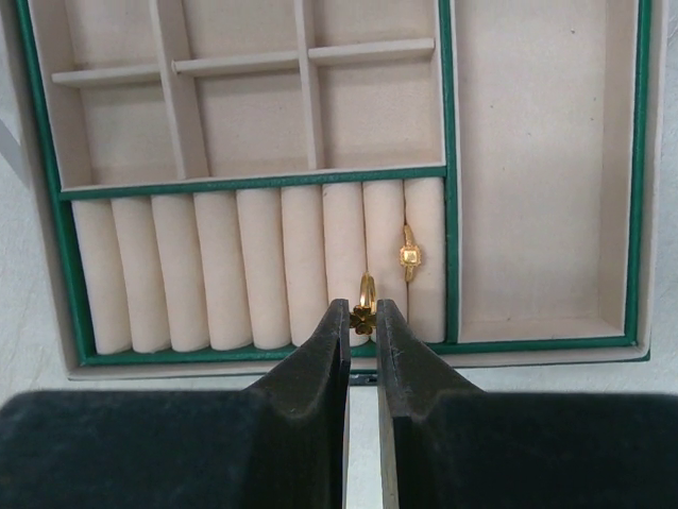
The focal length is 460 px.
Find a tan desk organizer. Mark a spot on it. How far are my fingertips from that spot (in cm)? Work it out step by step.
Where the fingertips would meet: at (363, 308), depth ≈ 15.0 cm
Tan desk organizer: at (252, 129), depth ≈ 17.9 cm
Ahead = object depth − fingertip depth = 17.9 − 15.0 = 2.9 cm
Right of the fingertips ≈ -4.4 cm
Down from the fingertips ≈ -6.7 cm
Straight-line distance = √(ahead² + right² + down²) = √(2.9² + (-4.4)² + (-6.7)²) = 8.5 cm
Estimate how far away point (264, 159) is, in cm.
18.0
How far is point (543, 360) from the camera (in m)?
0.171
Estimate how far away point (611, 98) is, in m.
0.166
